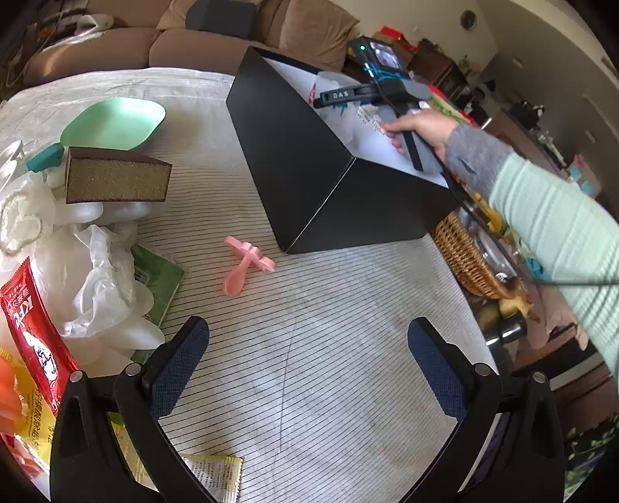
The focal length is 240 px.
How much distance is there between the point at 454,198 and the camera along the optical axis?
0.279 meters

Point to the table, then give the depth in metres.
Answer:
[310, 348], 0.184 metres

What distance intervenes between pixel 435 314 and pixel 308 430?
0.234 meters

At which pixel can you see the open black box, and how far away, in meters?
(310, 170), 0.178 meters

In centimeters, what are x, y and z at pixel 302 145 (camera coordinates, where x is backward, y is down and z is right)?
(-18.2, -8.5, -0.4)

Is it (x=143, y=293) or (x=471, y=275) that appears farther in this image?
(x=471, y=275)

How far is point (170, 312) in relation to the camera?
0.480ft

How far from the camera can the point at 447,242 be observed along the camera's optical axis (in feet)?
1.190

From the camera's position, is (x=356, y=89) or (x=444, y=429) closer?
(x=444, y=429)

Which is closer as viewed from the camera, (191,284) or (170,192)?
(191,284)

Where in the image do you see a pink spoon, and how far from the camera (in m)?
[244,267], 0.181 m

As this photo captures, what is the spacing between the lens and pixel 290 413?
14.4cm

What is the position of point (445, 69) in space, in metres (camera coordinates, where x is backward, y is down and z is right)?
(-1.511, -1.722, 1.318)

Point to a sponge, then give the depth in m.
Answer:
(116, 180), 0.101 m

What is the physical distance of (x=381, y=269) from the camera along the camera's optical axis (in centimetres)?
28.6

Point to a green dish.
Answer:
(116, 124)

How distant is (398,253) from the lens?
0.325 m

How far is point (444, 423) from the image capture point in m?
0.190

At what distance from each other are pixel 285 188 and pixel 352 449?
23.5 cm

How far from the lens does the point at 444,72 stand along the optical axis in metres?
1.547

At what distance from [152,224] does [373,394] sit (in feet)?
0.806

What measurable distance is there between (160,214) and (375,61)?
0.308m
